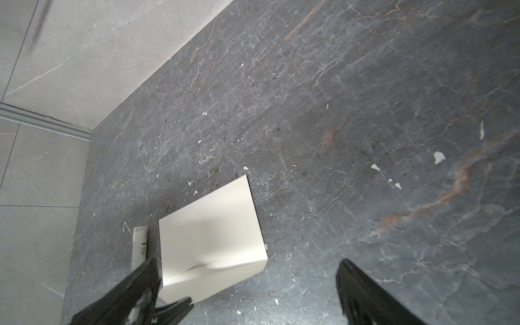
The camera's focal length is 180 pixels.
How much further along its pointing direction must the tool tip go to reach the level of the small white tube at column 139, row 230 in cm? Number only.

21.1

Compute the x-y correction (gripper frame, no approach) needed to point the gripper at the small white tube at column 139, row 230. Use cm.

left: 21.4 / down: 19.2

